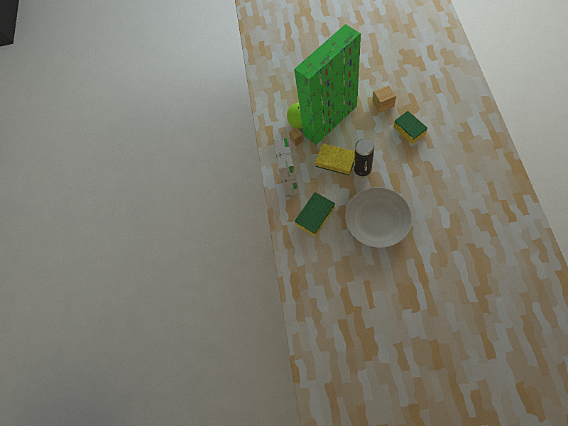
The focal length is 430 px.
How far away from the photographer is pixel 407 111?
4.349ft

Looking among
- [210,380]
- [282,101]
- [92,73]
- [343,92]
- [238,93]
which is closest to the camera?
[343,92]

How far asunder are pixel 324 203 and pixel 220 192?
0.888 metres

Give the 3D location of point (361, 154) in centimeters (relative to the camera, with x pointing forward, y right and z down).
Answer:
(118.3, 21.2, -16.1)

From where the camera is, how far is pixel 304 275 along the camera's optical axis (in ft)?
3.953

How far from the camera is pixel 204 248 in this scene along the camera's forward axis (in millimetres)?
1931

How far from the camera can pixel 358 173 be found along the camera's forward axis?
4.220ft

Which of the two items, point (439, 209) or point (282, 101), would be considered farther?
point (282, 101)

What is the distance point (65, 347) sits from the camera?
1.833m

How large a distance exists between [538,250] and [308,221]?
2.039ft

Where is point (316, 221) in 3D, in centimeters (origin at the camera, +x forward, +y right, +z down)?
(123.0, 9.2, 2.5)

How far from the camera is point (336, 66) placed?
1132 millimetres

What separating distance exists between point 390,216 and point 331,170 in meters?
0.229

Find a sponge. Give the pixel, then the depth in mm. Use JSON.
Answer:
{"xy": [410, 127], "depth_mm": 1303}

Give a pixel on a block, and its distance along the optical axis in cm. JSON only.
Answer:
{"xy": [296, 136], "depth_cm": 133.5}

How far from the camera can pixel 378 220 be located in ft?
4.056

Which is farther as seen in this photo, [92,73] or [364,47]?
[92,73]

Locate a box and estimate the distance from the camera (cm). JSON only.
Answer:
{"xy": [329, 83], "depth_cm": 116.4}

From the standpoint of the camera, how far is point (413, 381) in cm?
106.7

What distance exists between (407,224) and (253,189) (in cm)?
96.4
